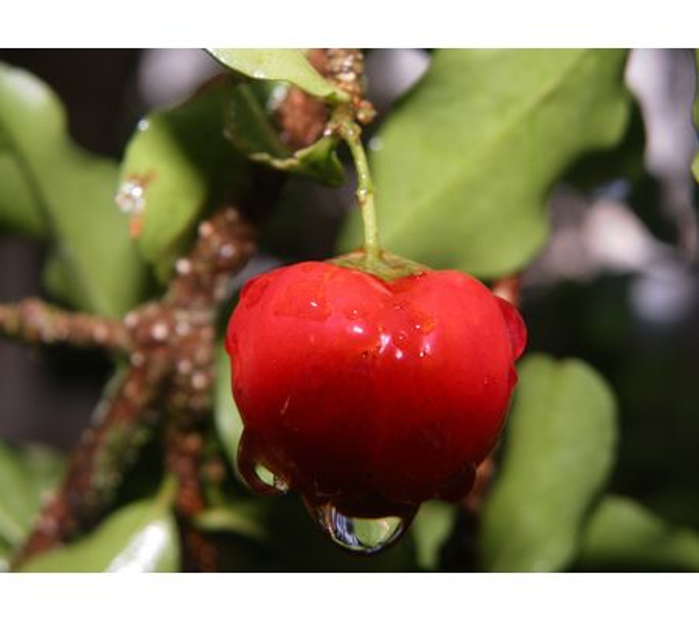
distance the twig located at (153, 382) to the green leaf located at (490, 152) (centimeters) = 3.4
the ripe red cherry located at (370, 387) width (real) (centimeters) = 1.7
